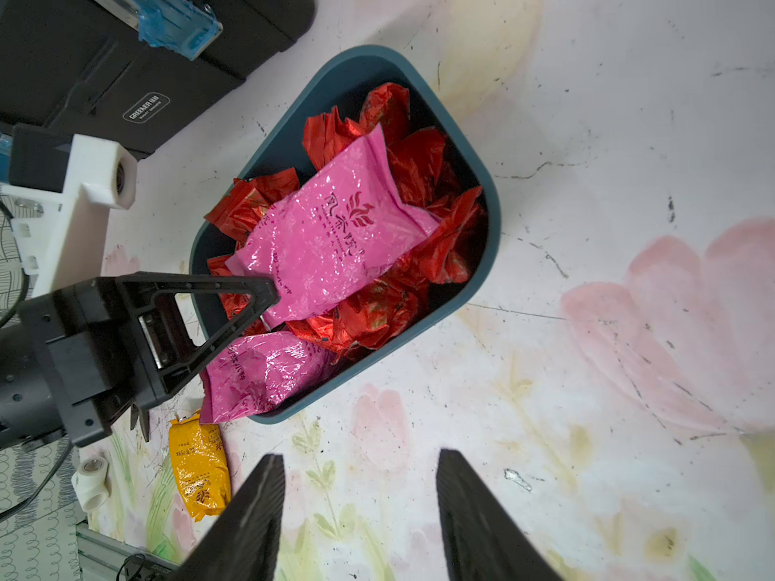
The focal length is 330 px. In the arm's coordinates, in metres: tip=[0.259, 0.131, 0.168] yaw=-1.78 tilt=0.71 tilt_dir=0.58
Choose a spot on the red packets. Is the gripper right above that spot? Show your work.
Red packets: at (421, 156)
Where the gripper would land: (474, 364)
Error right in the image: about -0.020 m
Error up in the image: about 0.124 m
Image right, in the arm's axes = (cos(yaw), sin(yaw)) = (cos(-1.78), sin(-1.78)) = (-0.208, -0.978)
Image up, in the arm's axes = (-sin(yaw), cos(yaw)) = (0.978, -0.208)
Move = error right * image right + error up * image up = -0.020 * (-0.208, -0.978) + 0.124 * (0.978, -0.208) = (0.125, -0.006) m
New position = tip + move = (0.259, 0.131) + (0.125, -0.006) = (0.384, 0.125) m
Length of the move = sqrt(0.125^2 + (-0.006)^2) = 0.125 m
Lined up (within 0.02 m)? 0.125 >= 0.02, so no
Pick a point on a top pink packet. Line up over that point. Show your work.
Top pink packet: at (329, 236)
Where the gripper would land: (474, 364)
Error right in the image: about -0.052 m
Error up in the image: about 0.075 m
Image right, in the arm's axes = (cos(yaw), sin(yaw)) = (cos(-1.78), sin(-1.78)) = (-0.208, -0.978)
Image up, in the arm's axes = (-sin(yaw), cos(yaw)) = (0.978, -0.208)
Move = error right * image right + error up * image up = -0.052 * (-0.208, -0.978) + 0.075 * (0.978, -0.208) = (0.084, 0.035) m
New position = tip + move = (0.259, 0.131) + (0.084, 0.035) = (0.343, 0.166) m
Length of the move = sqrt(0.084^2 + 0.035^2) = 0.091 m
Lined up before moving (within 0.02 m)? 0.091 >= 0.02, so no
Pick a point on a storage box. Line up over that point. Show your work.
Storage box: at (491, 236)
Where the gripper would land: (474, 364)
Error right in the image: about 0.022 m
Error up in the image: about 0.073 m
Image right, in the arm's axes = (cos(yaw), sin(yaw)) = (cos(-1.78), sin(-1.78)) = (-0.208, -0.978)
Image up, in the arm's axes = (-sin(yaw), cos(yaw)) = (0.978, -0.208)
Move = error right * image right + error up * image up = 0.022 * (-0.208, -0.978) + 0.073 * (0.978, -0.208) = (0.067, -0.037) m
New position = tip + move = (0.259, 0.131) + (0.067, -0.037) = (0.326, 0.094) m
Length of the move = sqrt(0.067^2 + (-0.037)^2) = 0.077 m
Lined up before moving (within 0.02 m)? 0.077 >= 0.02, so no
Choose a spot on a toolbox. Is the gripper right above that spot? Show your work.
Toolbox: at (113, 66)
Where the gripper would land: (474, 364)
Error right in the image: about -0.262 m
Error up in the image: about 0.219 m
Image right, in the arm's axes = (cos(yaw), sin(yaw)) = (cos(-1.78), sin(-1.78)) = (-0.208, -0.978)
Image up, in the arm's axes = (-sin(yaw), cos(yaw)) = (0.978, -0.208)
Move = error right * image right + error up * image up = -0.262 * (-0.208, -0.978) + 0.219 * (0.978, -0.208) = (0.269, 0.211) m
New position = tip + move = (0.259, 0.131) + (0.269, 0.211) = (0.528, 0.342) m
Length of the move = sqrt(0.269^2 + 0.211^2) = 0.342 m
Lined up (within 0.02 m)? 0.342 >= 0.02, so no
